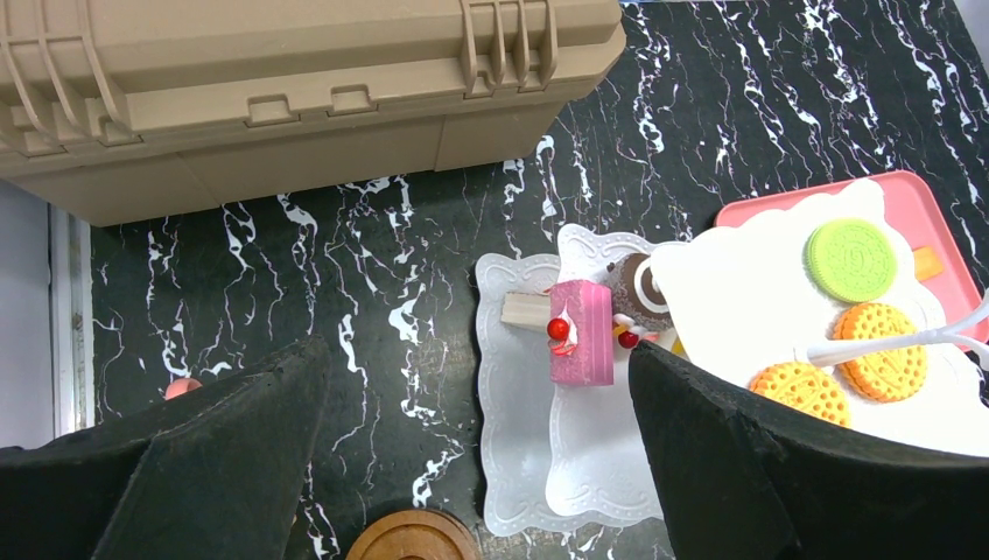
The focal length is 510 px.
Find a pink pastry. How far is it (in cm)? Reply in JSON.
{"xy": [582, 352], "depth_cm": 31.1}
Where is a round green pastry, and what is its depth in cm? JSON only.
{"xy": [849, 250], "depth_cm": 25.1}
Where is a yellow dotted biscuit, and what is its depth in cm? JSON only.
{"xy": [794, 384], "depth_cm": 22.6}
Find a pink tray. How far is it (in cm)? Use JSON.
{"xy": [914, 218], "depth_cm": 60.2}
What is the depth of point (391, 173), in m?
0.48
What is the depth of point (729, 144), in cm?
58.5
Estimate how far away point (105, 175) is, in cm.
34.6
